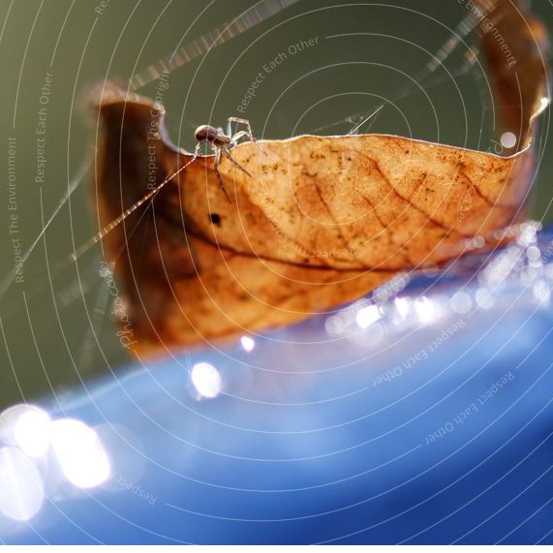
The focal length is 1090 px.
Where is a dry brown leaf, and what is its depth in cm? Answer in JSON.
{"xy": [312, 199], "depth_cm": 8.6}
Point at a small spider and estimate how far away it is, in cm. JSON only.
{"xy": [225, 144], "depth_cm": 9.0}
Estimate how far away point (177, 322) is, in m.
0.09
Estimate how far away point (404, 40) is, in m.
0.09
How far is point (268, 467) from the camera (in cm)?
9.2
